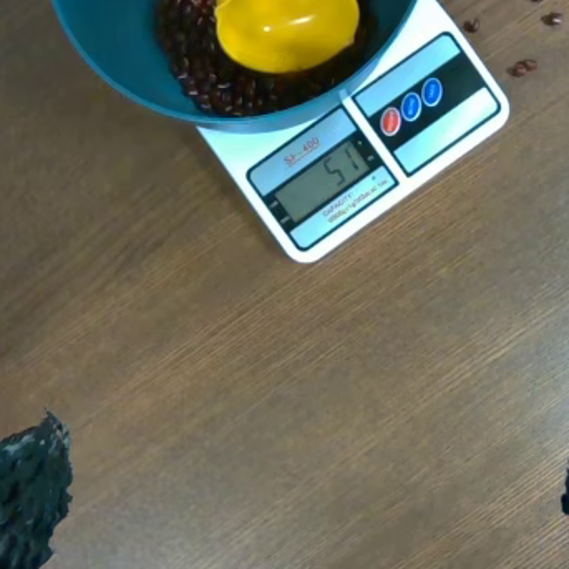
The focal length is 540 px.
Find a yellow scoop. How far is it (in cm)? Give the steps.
Position in the image: (287, 12)
Endpoints: (218, 22), (357, 22)
Size in the image = 357 − 218 = 139 px
Physical size ≈ 6.4 cm
Distance from the camera = focal length × physical size / size in the image = 540 × 6.4 / 139 = 24.9 cm
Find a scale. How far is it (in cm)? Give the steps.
Position in the image: (324, 173)
Endpoints: (250, 200), (470, 46)
Size in the image = √((470 − 250)² + (200 − 46)²) = 269 px
Physical size ≈ 15.3 cm
Distance from the camera = focal length × physical size / size in the image = 540 × 15.3 / 269 = 30.7 cm
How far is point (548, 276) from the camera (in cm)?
31.2
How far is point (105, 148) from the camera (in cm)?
32.9
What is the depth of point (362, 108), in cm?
30.3
